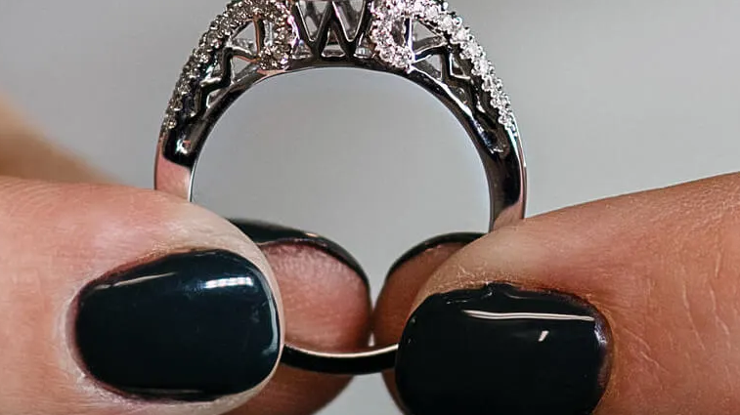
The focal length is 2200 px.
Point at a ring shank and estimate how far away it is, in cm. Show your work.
Location: (425, 74)
Edges: (160, 142), (520, 154)
Span in pixels = √((520 - 160)² + (154 - 142)²) = 360 px
Physical span ≈ 2.1 cm
Depth = focal length · physical span / span in pixels = 2200 · 2.1 / 360 = 12.8 cm
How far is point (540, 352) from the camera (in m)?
0.110
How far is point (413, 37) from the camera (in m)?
0.125
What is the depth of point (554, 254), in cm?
11.1
